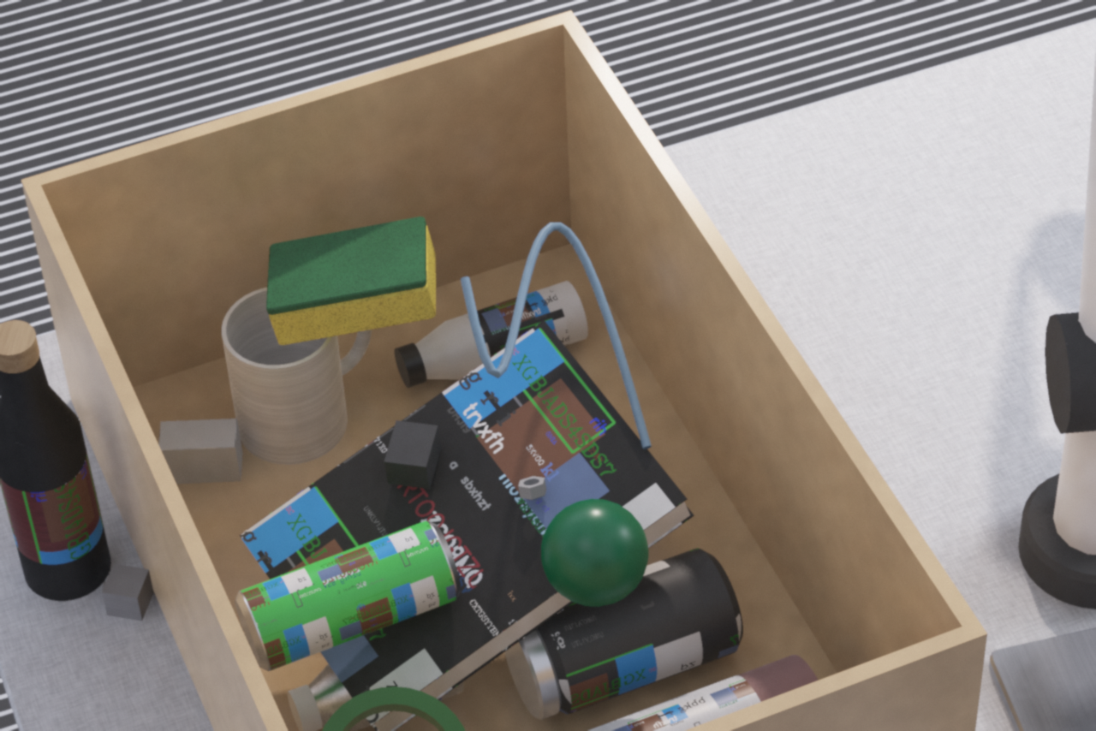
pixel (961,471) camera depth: 2.09 m
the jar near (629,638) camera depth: 1.91 m
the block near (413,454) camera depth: 1.92 m
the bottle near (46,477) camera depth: 1.94 m
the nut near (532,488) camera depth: 1.90 m
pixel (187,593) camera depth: 1.85 m
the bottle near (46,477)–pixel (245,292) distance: 0.26 m
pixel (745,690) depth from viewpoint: 1.87 m
